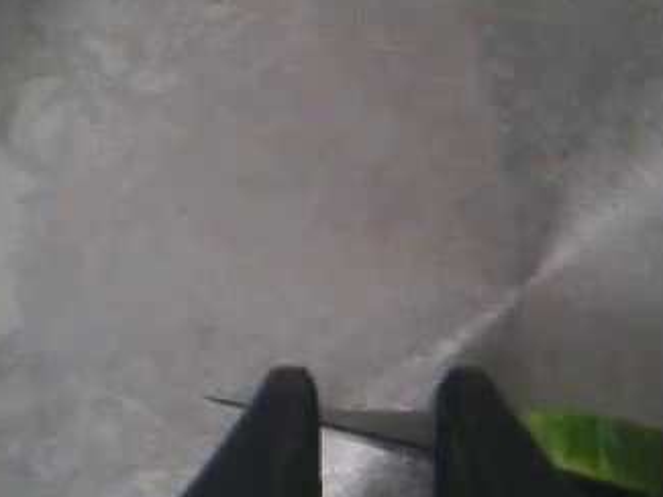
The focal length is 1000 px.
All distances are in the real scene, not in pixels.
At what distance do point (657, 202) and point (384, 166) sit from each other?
52 millimetres

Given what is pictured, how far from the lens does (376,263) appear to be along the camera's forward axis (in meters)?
0.189

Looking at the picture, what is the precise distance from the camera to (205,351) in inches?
7.43

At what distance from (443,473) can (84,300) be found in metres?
0.107

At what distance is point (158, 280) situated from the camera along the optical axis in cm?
19.3

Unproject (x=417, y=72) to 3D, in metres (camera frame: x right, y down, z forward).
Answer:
(0.017, -0.036, 0.200)

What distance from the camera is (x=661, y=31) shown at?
0.640 feet

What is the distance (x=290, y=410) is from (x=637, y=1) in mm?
132

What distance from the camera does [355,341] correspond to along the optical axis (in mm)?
185

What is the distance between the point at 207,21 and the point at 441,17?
49 mm

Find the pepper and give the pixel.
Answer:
[604,457]

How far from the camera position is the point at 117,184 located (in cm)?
20.0

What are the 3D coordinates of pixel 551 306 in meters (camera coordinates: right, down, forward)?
(0.040, 0.011, 0.183)

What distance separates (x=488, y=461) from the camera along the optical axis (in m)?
0.093

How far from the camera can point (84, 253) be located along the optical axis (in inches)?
7.75
